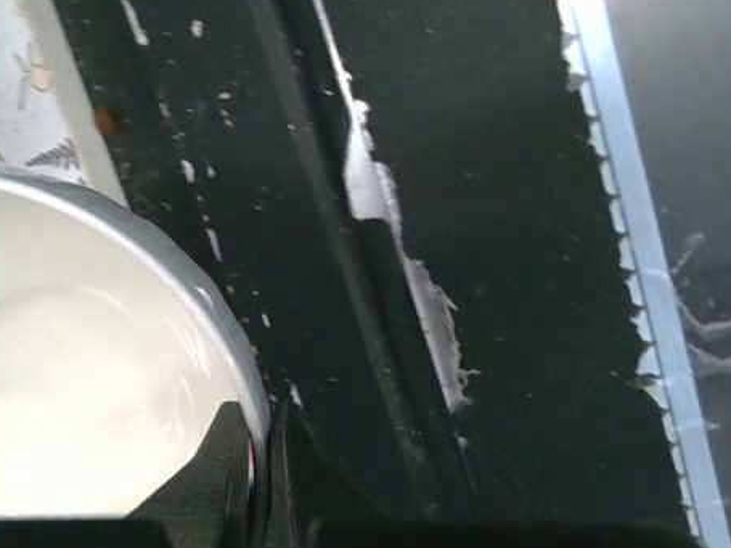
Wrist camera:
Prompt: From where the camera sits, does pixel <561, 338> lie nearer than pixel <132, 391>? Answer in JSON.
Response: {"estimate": false}

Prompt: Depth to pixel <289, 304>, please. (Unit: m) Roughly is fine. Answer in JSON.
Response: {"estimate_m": 0.23}

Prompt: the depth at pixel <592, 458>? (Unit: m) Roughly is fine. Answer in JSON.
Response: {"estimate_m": 0.22}

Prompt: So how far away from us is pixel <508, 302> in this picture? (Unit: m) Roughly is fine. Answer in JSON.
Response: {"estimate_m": 0.21}

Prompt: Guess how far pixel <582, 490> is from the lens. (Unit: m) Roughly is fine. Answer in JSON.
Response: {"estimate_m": 0.22}

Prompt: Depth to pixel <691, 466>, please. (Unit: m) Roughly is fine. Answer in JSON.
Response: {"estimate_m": 0.21}

